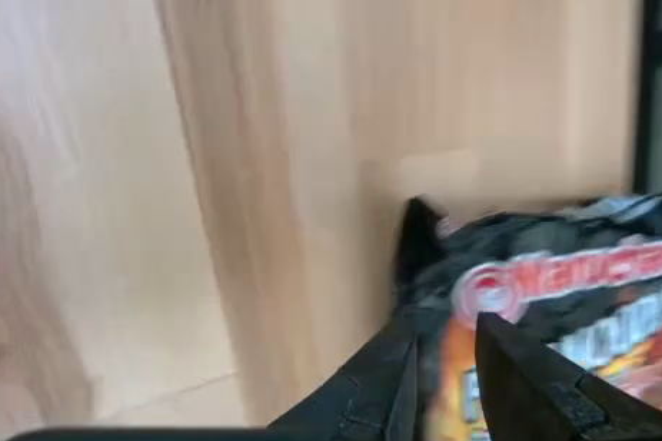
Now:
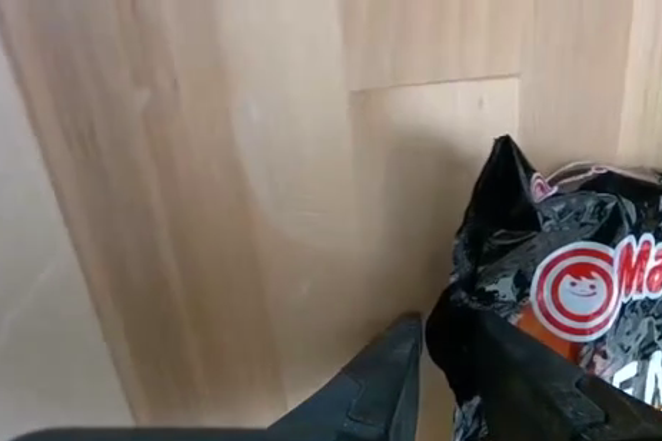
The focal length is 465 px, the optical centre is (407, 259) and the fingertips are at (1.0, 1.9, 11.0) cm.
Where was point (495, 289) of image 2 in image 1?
[426, 300]
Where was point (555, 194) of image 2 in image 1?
[458, 231]
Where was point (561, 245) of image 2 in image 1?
[468, 266]
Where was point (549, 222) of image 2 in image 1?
[456, 251]
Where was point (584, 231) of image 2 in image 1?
[485, 255]
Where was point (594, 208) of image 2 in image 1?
[491, 238]
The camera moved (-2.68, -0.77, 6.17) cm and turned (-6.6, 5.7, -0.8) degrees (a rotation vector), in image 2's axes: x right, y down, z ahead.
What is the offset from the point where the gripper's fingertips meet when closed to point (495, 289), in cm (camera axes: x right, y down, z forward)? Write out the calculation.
In image 1: (426, 300)
Lens distortion: small
Without the rotation = (426, 300) rotated by (6.6, -5.7, 0.8) degrees = (379, 246)
Shift in x = 379 - 495 = -116 px
Pixels from centre = 379 - 407 = -28 px
Depth = (focal length * move right - pixels from centre * move ahead) / shift = (465 * (-2.68) - (-28) * 6.17) / (-116) = (-1246.2 - (-172.76)) / (-116) = -1073.44 / (-116) = 9.3 cm
Right of the camera = (x - centre x) * depth / focal length = (495 - 407) * 9.3 / 465 = 1.8 cm
Down from the camera = (y - centre y) * depth / focal length = (289 - 259) * 9.3 / 465 = 0.6 cm
Offset = (right, down, depth) - fingertips = (1.8, 0.6, 9.3) - (1.0, 1.9, 11.0) = (0.8, -1.3, -1.7) cm
Between the fingers? maybe
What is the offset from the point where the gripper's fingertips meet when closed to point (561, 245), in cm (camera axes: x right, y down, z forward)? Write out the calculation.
In image 1: (468, 266)
Lens distortion: small
Without the rotation = (468, 266) rotated by (6.6, -5.7, 0.8) degrees = (422, 213)
Shift in x = 422 - 561 = -139 px
Pixels from centre = 422 - 407 = 15 px
Depth = (focal length * move right - pixels from centre * move ahead) / shift = (465 * (-2.68) - 15 * 6.17) / (-139) = (-1246.2 - 92.55) / (-139) = -1338.75 / (-139) = 9.6 cm
Right of the camera = (x - centre x) * depth / focal length = (561 - 407) * 9.6 / 465 = 3.2 cm
Down from the camera = (y - centre y) * depth / focal length = (245 - 259) * 9.6 / 465 = -0.3 cm
Offset = (right, down, depth) - fingertips = (3.2, -0.3, 9.6) - (1.0, 1.9, 11.0) = (2.2, -2.2, -1.4) cm
Between the fingers? no
